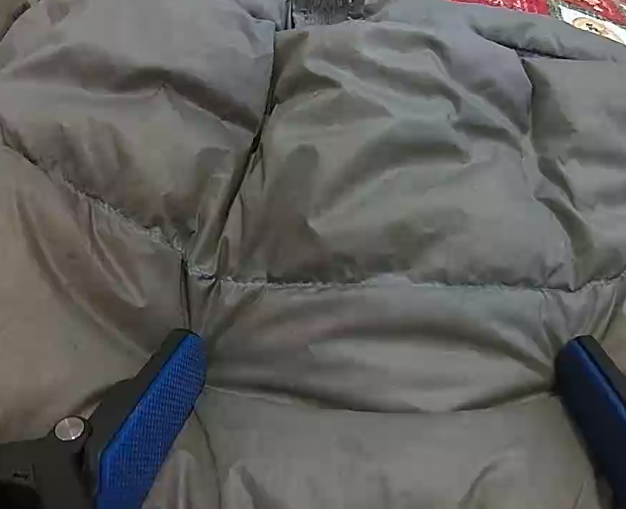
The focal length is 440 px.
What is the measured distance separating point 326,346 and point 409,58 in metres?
0.086

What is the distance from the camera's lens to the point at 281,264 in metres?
0.108

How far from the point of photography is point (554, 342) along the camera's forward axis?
0.098 metres

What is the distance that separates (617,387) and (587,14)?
14.45 inches

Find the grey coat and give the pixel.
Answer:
[378, 185]

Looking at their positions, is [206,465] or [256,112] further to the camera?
[256,112]

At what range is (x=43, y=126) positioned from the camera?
0.107 metres

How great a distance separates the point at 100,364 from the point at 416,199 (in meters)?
0.089

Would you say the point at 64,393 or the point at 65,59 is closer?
the point at 64,393

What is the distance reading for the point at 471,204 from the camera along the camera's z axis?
105mm

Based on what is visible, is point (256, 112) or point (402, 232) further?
point (256, 112)

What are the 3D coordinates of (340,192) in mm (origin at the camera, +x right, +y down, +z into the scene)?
(7, -15, 107)

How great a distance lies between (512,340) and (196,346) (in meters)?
0.076

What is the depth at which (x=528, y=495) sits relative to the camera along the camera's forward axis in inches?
2.86

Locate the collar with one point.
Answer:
(330, 5)

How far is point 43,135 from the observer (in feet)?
0.350

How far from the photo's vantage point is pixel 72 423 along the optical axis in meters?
0.072

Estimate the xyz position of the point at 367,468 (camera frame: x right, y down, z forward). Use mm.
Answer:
(10, 45, 83)

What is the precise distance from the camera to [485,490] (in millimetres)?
76
